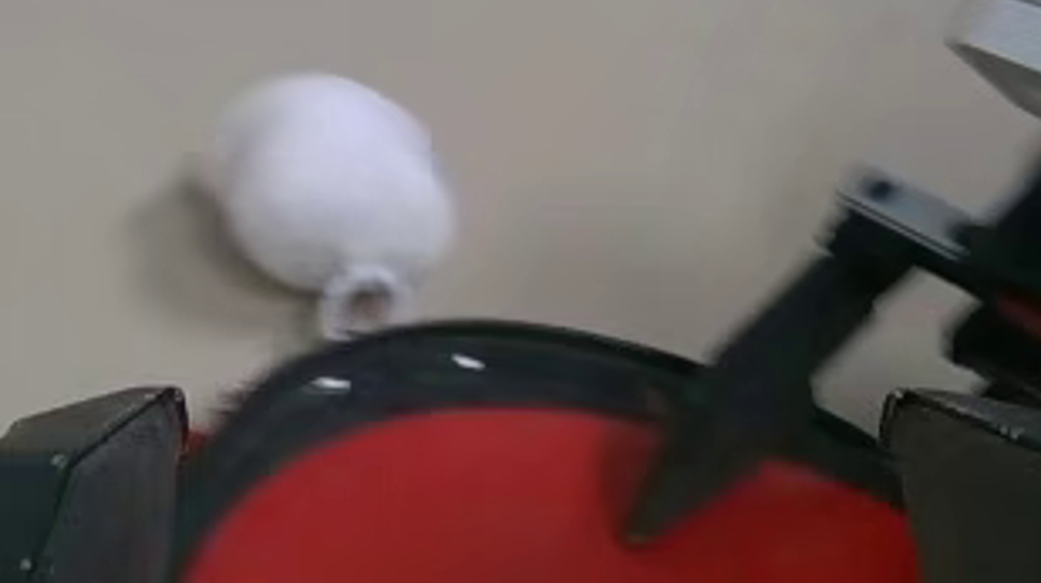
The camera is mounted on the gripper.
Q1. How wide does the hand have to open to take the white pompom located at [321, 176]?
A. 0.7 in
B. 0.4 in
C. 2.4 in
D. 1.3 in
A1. C

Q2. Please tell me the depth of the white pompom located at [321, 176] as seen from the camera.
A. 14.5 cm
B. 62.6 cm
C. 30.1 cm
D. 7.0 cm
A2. C

